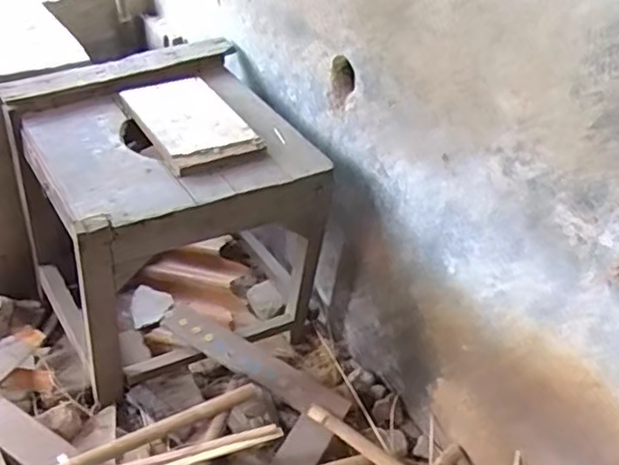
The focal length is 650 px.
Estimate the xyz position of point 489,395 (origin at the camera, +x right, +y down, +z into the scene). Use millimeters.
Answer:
(278, 253, 1033)

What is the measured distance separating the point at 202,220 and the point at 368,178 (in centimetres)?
28.5

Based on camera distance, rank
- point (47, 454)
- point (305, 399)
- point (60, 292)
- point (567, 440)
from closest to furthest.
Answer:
1. point (567, 440)
2. point (47, 454)
3. point (305, 399)
4. point (60, 292)

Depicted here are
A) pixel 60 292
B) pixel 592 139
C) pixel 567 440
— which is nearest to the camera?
pixel 592 139

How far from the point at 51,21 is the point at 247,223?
1.970ft

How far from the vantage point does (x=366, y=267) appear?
119.4 cm

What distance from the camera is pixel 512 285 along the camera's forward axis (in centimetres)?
91.3

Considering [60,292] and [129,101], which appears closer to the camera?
[129,101]

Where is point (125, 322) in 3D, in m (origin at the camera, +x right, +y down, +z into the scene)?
(-0.384, 0.187, 1.340)

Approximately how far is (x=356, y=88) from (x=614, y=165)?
444 mm

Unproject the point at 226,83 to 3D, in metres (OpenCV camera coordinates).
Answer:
(-0.160, -0.286, 1.247)

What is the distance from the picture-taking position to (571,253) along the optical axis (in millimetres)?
815

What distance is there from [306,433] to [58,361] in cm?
47.1

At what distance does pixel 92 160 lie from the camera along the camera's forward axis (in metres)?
1.024

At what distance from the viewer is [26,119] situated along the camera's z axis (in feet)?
3.530

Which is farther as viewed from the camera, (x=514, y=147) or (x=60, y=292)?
(x=60, y=292)

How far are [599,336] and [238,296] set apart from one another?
0.793 metres

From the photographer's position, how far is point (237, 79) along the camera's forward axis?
1.274m

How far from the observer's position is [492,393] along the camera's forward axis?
1023mm

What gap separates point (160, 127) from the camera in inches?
43.52

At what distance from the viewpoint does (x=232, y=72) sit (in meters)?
1.292

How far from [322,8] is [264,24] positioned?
148mm

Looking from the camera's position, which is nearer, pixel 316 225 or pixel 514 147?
pixel 514 147
